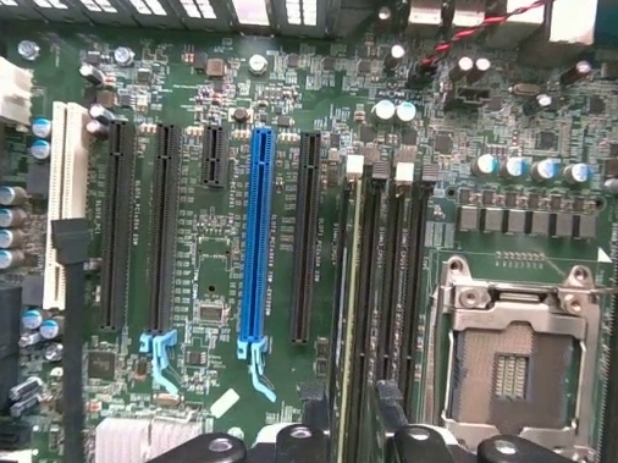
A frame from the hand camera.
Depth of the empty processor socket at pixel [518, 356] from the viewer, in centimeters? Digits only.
21.2
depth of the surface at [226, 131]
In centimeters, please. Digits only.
20.9
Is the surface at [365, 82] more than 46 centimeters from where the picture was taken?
no
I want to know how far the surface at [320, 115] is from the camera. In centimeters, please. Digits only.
21.3
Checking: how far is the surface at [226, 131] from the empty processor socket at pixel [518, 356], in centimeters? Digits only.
16.3
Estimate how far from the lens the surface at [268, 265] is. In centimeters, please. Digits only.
21.3
